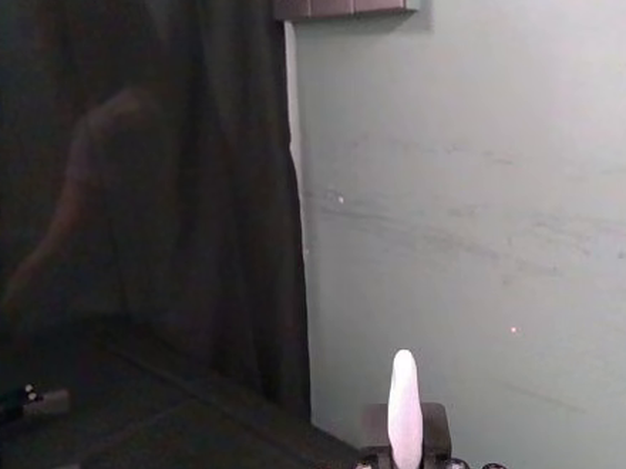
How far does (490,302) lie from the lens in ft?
2.554

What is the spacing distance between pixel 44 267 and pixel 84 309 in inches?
3.77

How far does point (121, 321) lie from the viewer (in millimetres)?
936

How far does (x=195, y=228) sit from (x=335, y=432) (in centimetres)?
47.1

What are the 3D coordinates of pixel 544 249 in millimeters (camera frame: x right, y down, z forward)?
(299, 20, 702)

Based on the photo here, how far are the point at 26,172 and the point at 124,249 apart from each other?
0.608 feet

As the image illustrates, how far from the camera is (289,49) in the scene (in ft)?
3.018

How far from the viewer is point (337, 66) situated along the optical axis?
0.867m

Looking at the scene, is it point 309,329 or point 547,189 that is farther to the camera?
point 309,329

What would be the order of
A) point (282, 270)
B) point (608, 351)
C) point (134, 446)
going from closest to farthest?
point (134, 446) < point (608, 351) < point (282, 270)

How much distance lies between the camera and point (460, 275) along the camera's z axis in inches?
31.59

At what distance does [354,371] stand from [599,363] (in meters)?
0.437

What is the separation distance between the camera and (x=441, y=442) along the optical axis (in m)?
0.143

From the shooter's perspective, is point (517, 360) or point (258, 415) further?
point (517, 360)

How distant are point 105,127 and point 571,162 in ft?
2.172

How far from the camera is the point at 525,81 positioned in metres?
0.666

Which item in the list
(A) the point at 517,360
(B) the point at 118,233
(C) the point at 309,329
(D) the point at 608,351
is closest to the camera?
(D) the point at 608,351

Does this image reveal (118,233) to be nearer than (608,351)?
No

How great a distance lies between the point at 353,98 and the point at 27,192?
494 mm

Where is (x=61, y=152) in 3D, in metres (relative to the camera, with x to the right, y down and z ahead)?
(-0.363, -0.120, 0.844)

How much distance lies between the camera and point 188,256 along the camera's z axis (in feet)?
3.185

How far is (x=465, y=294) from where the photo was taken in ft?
2.639

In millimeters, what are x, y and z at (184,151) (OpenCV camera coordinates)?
(-206, -135, 923)
